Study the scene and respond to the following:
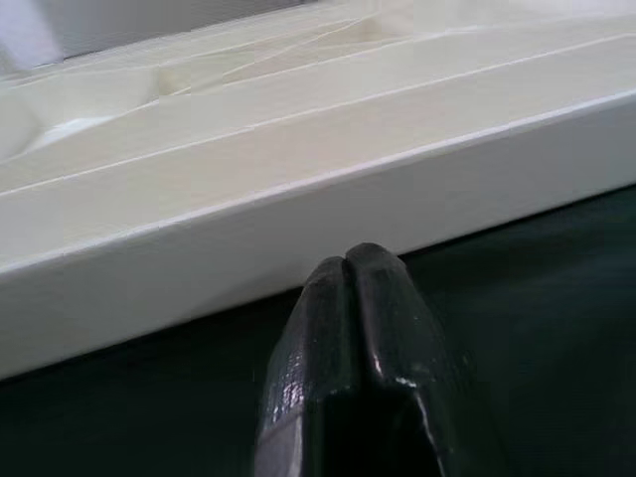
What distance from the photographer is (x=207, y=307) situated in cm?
11.5

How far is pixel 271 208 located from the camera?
0.104 m

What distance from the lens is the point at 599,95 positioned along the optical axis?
112 millimetres

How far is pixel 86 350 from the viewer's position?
115 mm

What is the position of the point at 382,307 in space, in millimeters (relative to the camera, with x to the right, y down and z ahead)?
(11, 13, 68)

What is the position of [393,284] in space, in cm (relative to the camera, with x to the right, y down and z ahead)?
(1.4, 0.9, 7.4)

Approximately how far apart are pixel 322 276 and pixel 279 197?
3.1cm

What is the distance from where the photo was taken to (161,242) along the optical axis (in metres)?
0.100

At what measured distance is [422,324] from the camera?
6.6 cm

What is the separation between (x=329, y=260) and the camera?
3.56 inches

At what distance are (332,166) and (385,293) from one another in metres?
0.036

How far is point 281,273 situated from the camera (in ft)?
0.376

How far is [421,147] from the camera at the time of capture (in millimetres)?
104

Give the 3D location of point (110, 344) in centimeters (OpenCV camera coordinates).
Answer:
(-6.0, 3.2, 11.6)
